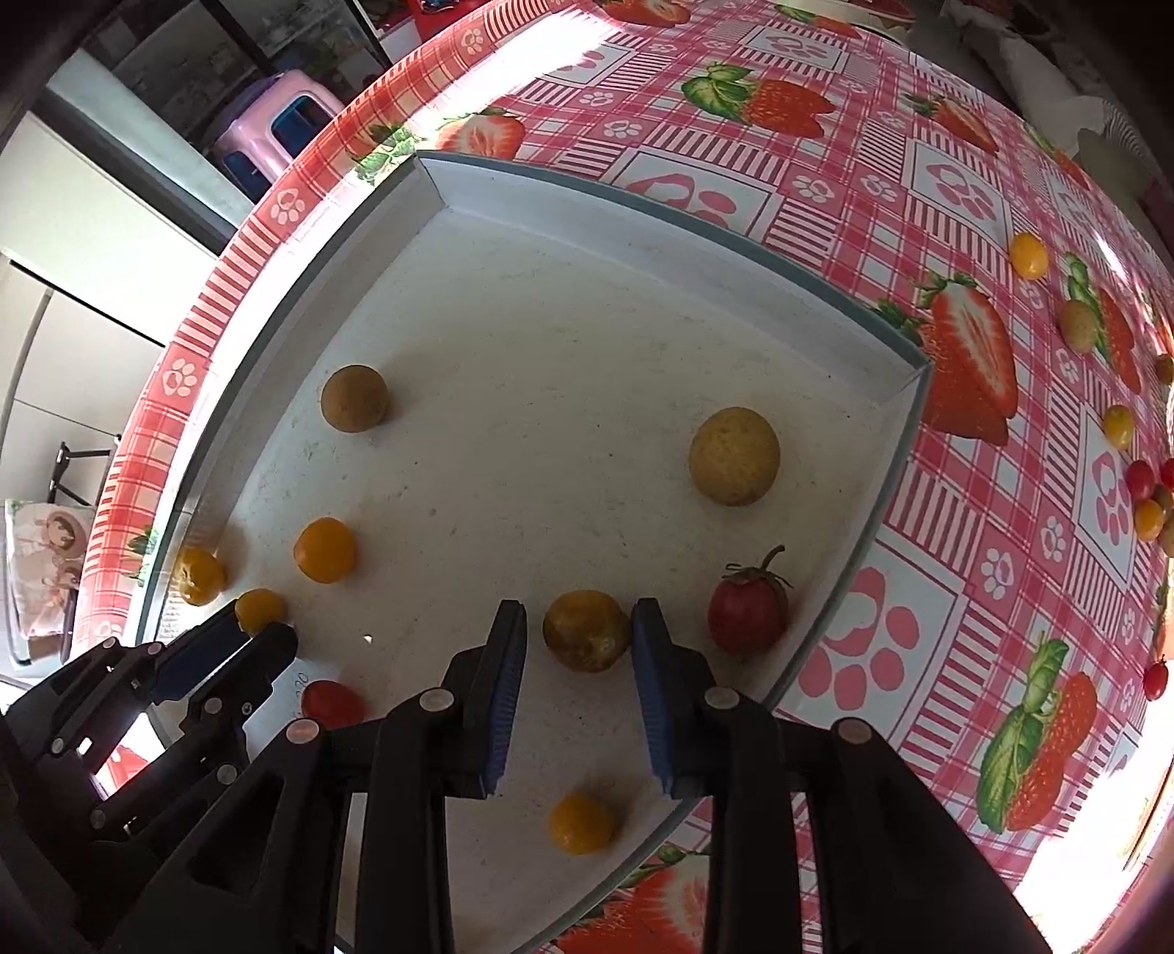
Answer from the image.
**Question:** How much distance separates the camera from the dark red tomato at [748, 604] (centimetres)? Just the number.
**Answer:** 10.6

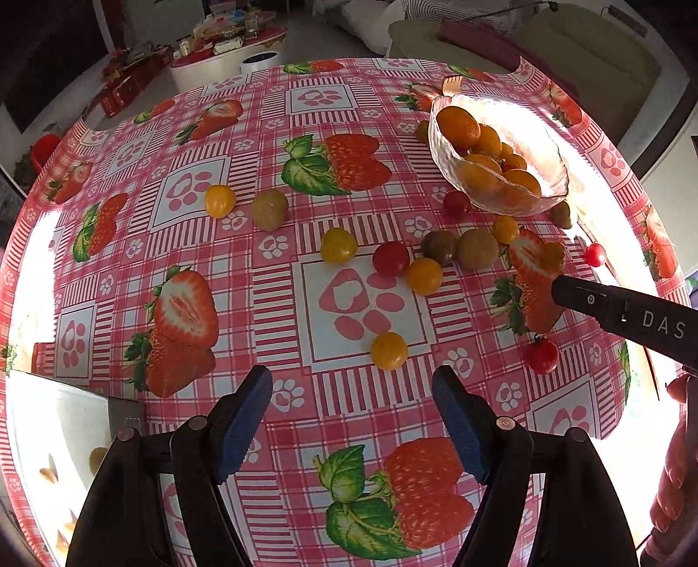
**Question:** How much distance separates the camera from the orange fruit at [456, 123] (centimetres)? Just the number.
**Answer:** 15.3

